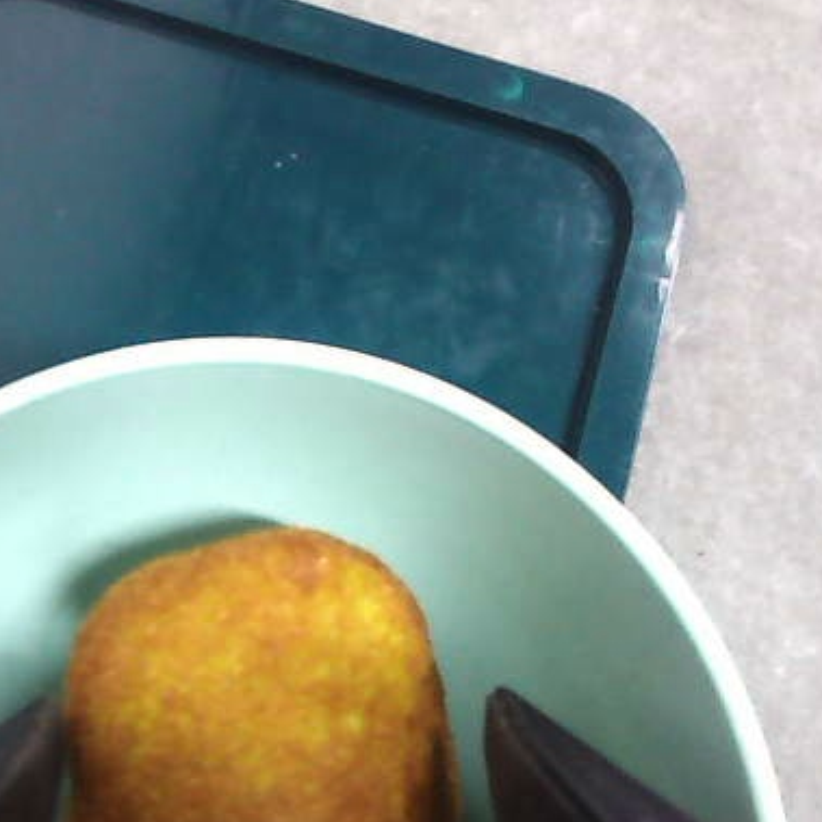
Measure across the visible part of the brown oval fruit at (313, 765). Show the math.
Real size ≈ 4.9 cm
Edge pixels: (70, 765), (456, 765)
Size in pixels = 456 - 70 = 386 px
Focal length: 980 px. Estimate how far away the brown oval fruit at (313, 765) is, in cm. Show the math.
Distance from the camera = focal length * real size / size in pixels = 980 * 4.9 / 386 = 12.4 cm
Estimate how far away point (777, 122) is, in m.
0.207
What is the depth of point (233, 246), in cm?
19.2
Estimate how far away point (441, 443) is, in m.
0.124
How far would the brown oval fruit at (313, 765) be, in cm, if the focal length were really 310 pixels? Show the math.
Distance from the camera = focal length * real size / size in pixels = 310 * 4.9 / 386 = 3.9 cm
